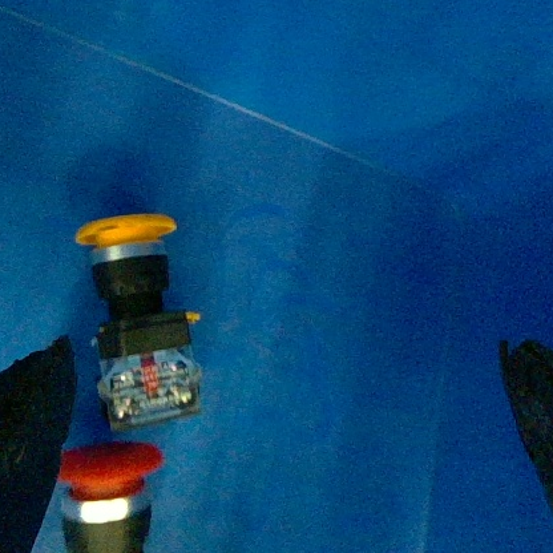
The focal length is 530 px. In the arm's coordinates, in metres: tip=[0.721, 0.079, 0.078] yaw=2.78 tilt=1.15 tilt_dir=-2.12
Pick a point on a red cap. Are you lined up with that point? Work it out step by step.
Red cap: at (101, 472)
Spot straight below the gripper: (144, 459)
Gap right in the picture: about -0.014 m
Gap up in the picture: about -0.005 m
Picture right, in the arm's axes = (cos(yaw), sin(yaw)) = (cos(2.78), sin(2.78)) = (-0.935, 0.354)
Picture up, in the arm's axes = (-sin(yaw), cos(yaw)) = (-0.354, -0.935)
Move = gap right * picture right + gap up * picture up = -0.014 * (-0.935, 0.354) + (-0.005) * (-0.354, -0.935) = (0.015, 0.000) m
Target = tip + move = (0.721, 0.079) + (0.015, 0.000) = (0.736, 0.079) m
Distance to move = sqrt(0.015^2 + 0.000^2) = 0.015 m
Lined up (within 0.02 m)? 0.015 < 0.02, so yes
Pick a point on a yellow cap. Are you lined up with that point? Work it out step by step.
Yellow cap: at (133, 227)
Spot straight below the gripper: (144, 459)
Gap right in the picture: about -0.019 m
Gap up in the picture: about 0.074 m
Picture right, in the arm's axes = (cos(yaw), sin(yaw)) = (cos(2.78), sin(2.78)) = (-0.935, 0.354)
Picture up, in the arm's axes = (-sin(yaw), cos(yaw)) = (-0.354, -0.935)
Move = gap right * picture right + gap up * picture up = -0.019 * (-0.935, 0.354) + 0.074 * (-0.354, -0.935) = (-0.008, -0.076) m
Target = tip + move = (0.721, 0.079) + (-0.008, -0.076) = (0.713, 0.003) m
Distance to move = sqrt((-0.008)^2 + (-0.076)^2) = 0.076 m
Lined up (within 0.02 m)? 0.076 >= 0.02, so no
